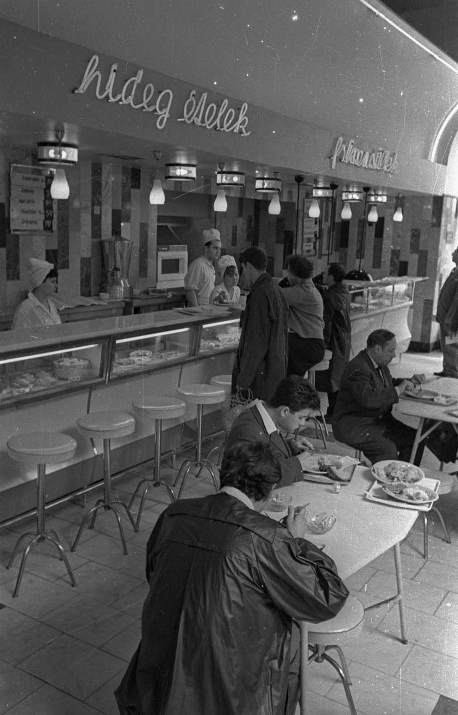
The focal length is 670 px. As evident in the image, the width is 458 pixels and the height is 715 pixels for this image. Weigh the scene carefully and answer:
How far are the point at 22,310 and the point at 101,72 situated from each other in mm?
1418

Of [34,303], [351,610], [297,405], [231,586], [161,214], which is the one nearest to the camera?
[231,586]

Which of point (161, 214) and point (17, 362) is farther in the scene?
point (161, 214)

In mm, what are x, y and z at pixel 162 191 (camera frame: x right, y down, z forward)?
(-477, -1194, 4855)

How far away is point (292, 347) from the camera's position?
174 inches

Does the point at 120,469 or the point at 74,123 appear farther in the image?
the point at 120,469

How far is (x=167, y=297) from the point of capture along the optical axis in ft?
18.5

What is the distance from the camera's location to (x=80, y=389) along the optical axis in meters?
3.49

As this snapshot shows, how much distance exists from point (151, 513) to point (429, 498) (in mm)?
1762

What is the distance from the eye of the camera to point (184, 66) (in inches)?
142

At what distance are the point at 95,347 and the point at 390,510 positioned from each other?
188 centimetres

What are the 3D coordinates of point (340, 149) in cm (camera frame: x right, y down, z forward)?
(61, -113, 366)

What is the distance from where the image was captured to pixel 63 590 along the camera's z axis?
286 cm

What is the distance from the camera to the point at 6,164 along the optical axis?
4457 mm

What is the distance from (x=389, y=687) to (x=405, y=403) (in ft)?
4.91

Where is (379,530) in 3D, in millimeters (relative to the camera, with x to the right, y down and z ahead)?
(469, 539, 2105)

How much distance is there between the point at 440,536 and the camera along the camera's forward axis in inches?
139

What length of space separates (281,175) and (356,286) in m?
1.04

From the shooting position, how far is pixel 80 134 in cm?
346

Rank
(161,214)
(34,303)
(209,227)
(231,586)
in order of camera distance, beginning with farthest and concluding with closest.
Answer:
(161,214) → (209,227) → (34,303) → (231,586)

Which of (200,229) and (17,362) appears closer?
(17,362)

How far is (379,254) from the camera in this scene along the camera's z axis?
4602 millimetres

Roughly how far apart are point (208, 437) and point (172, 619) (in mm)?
3087
